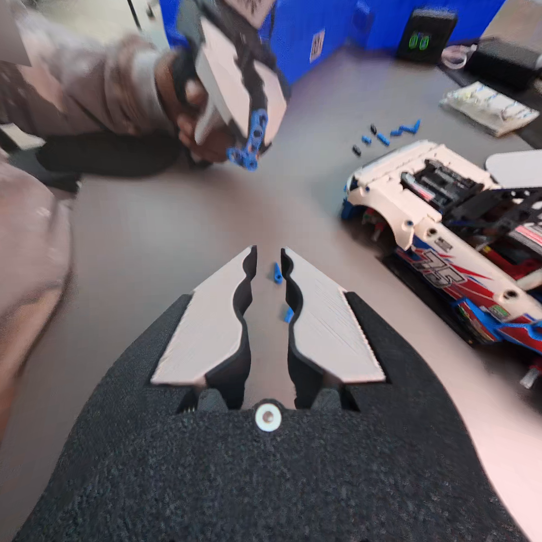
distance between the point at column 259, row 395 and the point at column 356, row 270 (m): 0.14
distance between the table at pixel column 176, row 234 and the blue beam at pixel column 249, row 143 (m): 0.14
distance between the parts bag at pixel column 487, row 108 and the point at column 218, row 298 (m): 0.45
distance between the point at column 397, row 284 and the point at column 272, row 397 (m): 0.15
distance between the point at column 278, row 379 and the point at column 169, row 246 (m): 0.16
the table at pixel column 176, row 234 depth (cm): 24
